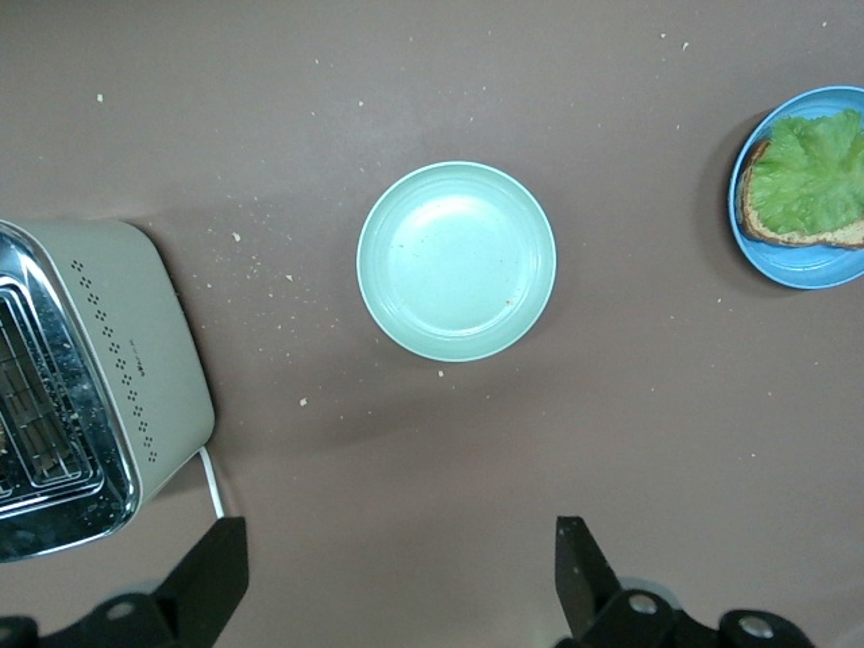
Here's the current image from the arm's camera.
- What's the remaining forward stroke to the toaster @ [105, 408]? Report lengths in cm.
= 21.0
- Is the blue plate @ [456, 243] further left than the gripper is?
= No
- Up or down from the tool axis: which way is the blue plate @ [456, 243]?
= up
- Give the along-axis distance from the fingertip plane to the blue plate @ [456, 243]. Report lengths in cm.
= 38.1
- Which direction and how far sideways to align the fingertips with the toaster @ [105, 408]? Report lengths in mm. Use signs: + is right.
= -229
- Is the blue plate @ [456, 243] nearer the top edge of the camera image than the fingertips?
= Yes
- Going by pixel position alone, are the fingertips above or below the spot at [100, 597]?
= Above
